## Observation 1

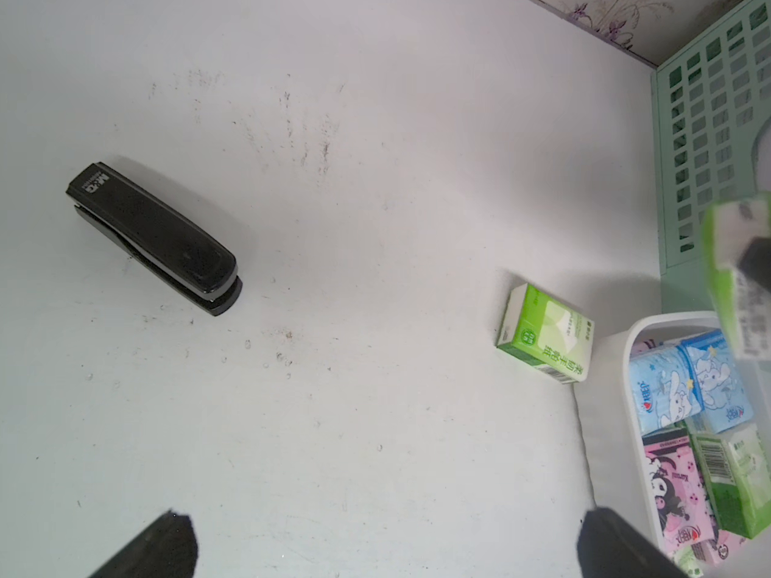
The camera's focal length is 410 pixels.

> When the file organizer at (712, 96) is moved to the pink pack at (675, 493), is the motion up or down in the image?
Down.
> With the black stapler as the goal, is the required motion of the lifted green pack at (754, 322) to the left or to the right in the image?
Left.
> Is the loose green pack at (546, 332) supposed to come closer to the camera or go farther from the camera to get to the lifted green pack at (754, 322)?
Closer.
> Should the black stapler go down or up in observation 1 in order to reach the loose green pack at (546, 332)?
Down.
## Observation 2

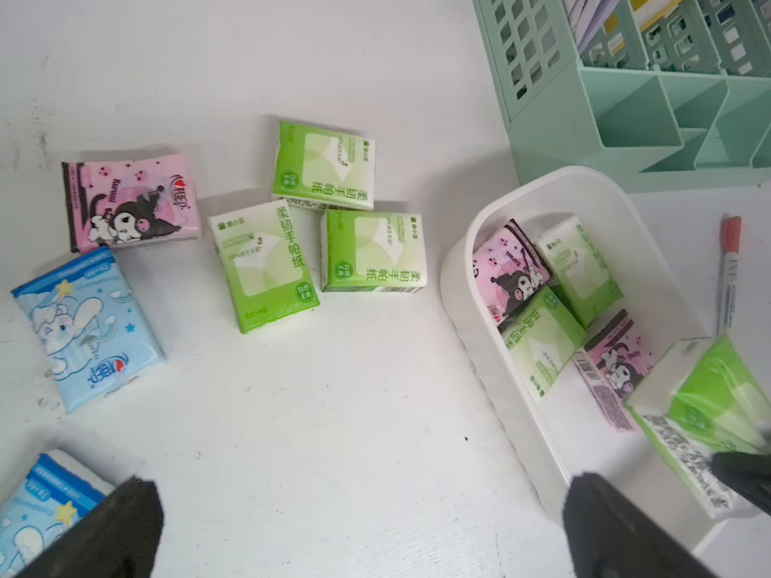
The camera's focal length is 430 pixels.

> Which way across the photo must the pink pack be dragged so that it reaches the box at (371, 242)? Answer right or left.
Right.
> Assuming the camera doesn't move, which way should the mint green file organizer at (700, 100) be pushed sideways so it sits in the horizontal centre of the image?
Left.
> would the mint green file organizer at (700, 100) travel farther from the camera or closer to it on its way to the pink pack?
Closer.
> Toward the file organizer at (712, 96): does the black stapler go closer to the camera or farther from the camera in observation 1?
Farther.
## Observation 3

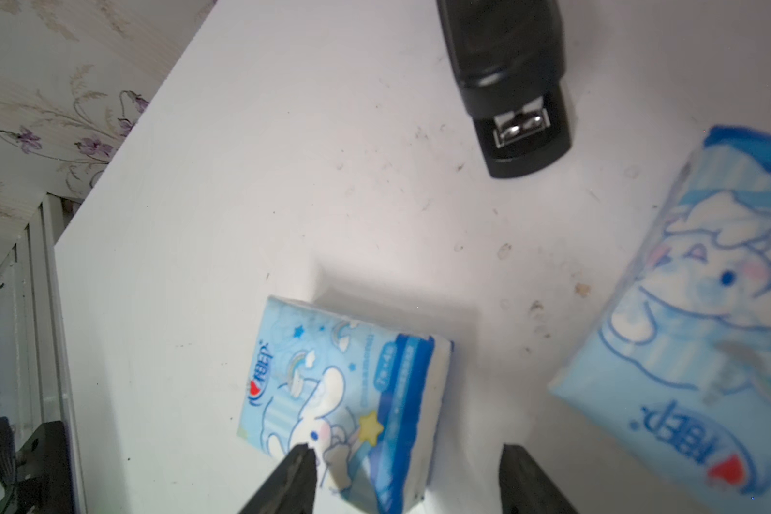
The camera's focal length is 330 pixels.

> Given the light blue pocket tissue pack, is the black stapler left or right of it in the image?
Right.
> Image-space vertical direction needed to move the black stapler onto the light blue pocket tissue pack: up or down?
Down.
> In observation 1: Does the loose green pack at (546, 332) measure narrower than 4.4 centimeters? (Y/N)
N.
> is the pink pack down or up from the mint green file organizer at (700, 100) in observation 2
Down.
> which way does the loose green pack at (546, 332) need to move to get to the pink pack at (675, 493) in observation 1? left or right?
Right.
